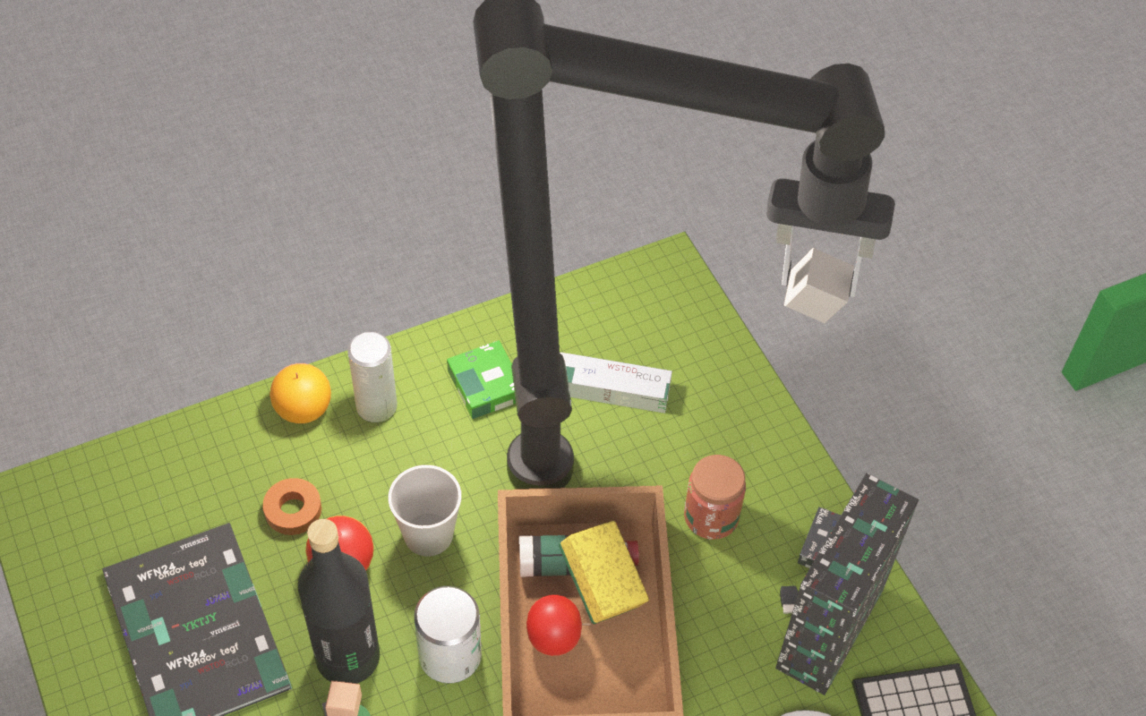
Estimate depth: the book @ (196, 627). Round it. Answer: Around 1.9 metres
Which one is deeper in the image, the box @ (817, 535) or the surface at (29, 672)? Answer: The surface at (29, 672)
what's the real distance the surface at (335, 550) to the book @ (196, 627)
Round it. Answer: Around 0.3 metres
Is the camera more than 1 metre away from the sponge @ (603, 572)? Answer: Yes
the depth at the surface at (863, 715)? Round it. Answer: Around 1.9 metres
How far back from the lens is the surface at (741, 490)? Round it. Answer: Around 2.0 metres
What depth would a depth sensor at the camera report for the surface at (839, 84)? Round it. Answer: Around 1.6 metres
